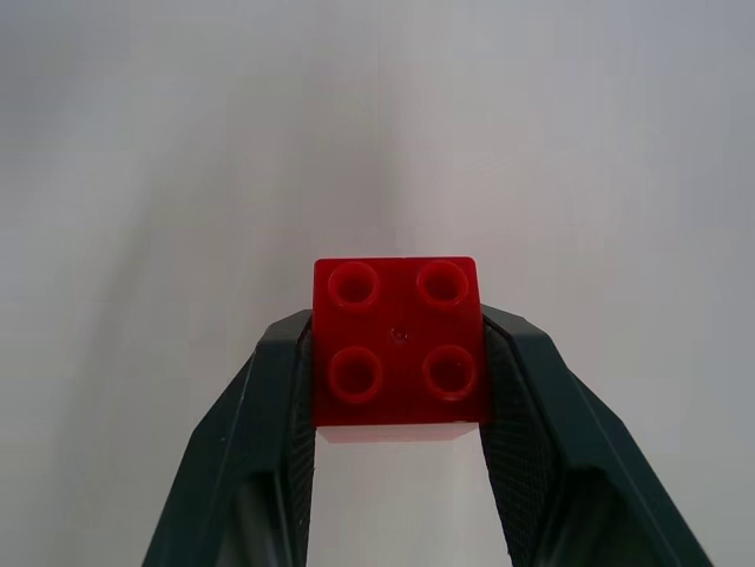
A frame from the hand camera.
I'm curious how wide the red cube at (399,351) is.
approx. 3.0 cm
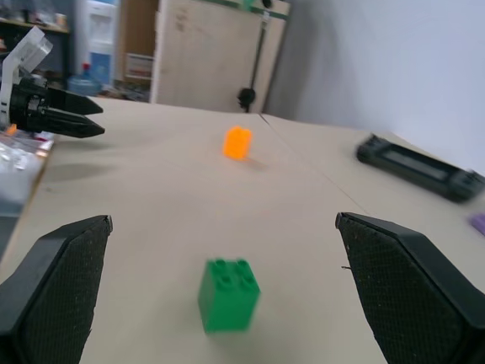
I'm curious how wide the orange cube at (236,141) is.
approx. 4.0 cm
